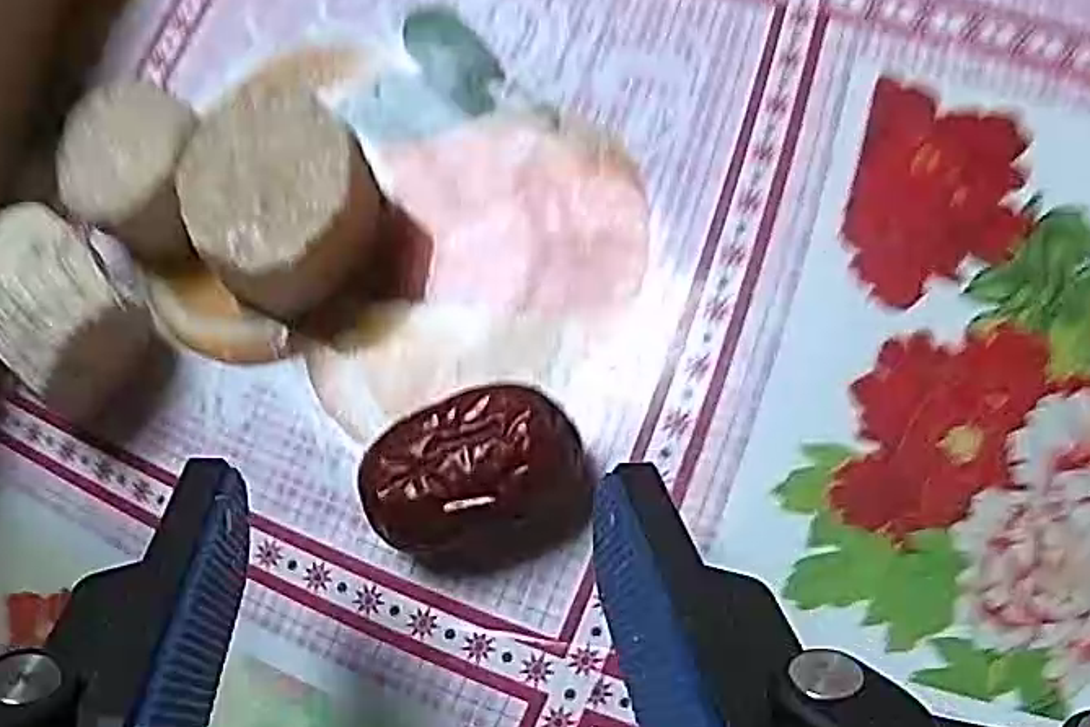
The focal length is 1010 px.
Question: What gripper opening do I need for the loose red date @ 471,471 in m?
Answer: About 0.032 m.

Question: What depth does the camera see the worktop @ 1035,18 at in m?
Answer: About 0.152 m.

Question: Guess how far the loose red date @ 471,471 is from the lens. Answer in m.
Answer: About 0.135 m.

